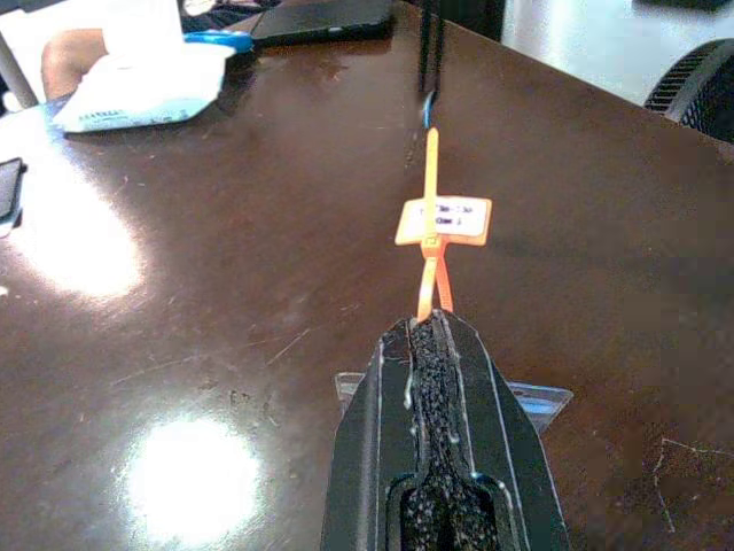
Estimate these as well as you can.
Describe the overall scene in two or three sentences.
A black gripper reaches over a glossy, scratched table, with a looped zip-tie-like tag at its tip. Toward the back of the table are a white and pale blue packet and a dark, flat object, and part of a person's bare skin shows at the upper left. Bright light reflects off the table's surface in two places.

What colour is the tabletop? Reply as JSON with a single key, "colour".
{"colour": "brown"}

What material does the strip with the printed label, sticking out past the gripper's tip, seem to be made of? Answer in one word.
Plastic

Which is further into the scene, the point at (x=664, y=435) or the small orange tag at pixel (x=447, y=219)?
point at (x=664, y=435)

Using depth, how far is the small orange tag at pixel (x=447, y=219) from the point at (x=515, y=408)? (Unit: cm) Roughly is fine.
6

